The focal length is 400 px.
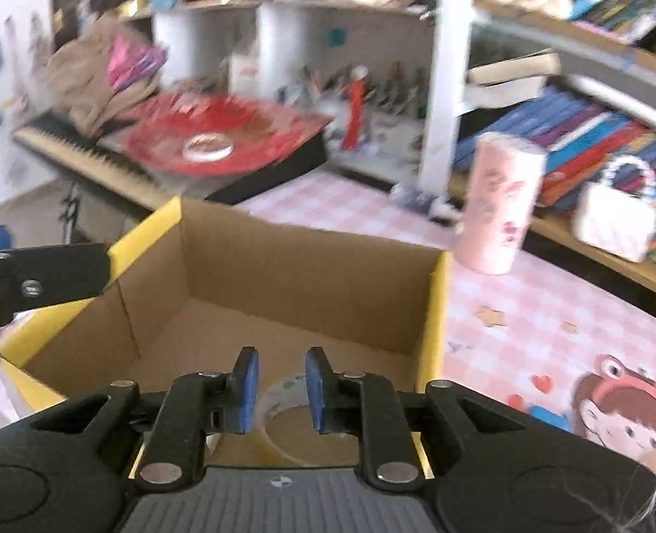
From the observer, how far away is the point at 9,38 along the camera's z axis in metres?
1.467

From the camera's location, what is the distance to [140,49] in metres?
0.885

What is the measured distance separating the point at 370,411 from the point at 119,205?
63.9cm

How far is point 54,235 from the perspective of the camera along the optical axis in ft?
5.666

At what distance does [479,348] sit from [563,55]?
0.465 m

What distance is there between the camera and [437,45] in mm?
484

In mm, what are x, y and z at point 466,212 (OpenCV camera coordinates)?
(175, -66, 479)

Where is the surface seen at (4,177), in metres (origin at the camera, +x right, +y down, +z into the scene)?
(-1.950, -0.547, 1.820)

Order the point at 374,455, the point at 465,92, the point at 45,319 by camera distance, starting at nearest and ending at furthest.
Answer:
the point at 374,455, the point at 45,319, the point at 465,92

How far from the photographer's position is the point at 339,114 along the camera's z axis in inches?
29.53

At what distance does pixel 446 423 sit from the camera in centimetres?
7.2

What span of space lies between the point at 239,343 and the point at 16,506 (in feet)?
1.084

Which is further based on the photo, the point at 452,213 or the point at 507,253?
the point at 452,213

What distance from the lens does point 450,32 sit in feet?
1.528

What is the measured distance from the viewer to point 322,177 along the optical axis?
2.242 ft

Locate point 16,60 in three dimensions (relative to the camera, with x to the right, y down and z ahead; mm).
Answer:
(-1753, -1209, 1568)

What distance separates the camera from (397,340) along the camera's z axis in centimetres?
35.4

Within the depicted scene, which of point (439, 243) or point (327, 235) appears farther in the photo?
point (439, 243)

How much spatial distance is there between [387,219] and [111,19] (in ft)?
3.286

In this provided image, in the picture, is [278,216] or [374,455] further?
[278,216]

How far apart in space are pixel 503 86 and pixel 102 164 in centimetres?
70.5

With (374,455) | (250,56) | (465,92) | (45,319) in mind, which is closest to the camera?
(374,455)

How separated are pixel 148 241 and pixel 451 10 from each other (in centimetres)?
47.9
